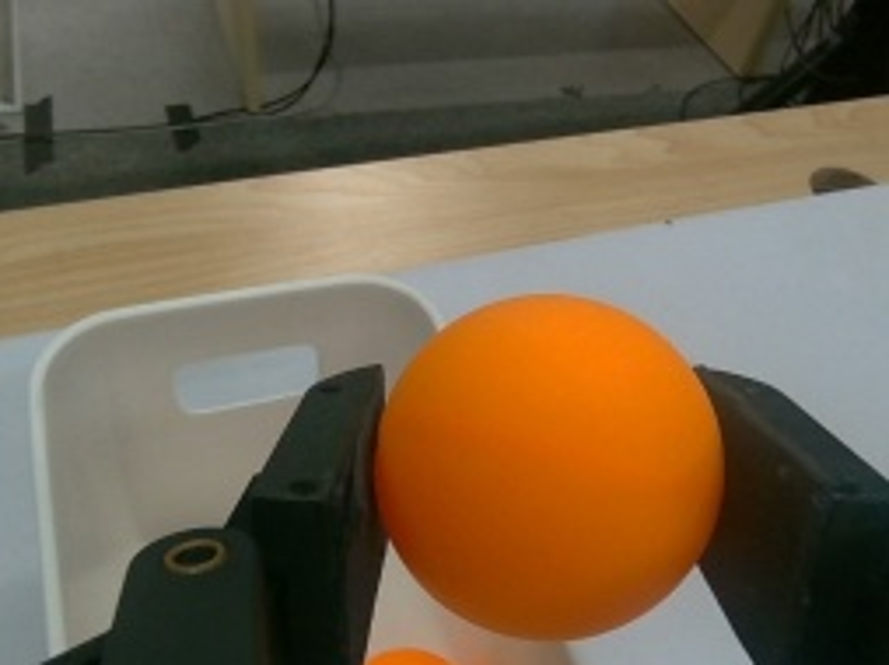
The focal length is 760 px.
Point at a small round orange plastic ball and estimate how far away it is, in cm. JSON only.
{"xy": [547, 439], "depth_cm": 8.2}
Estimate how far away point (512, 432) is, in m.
0.08
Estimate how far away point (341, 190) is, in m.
0.41
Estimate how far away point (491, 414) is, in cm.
8.4
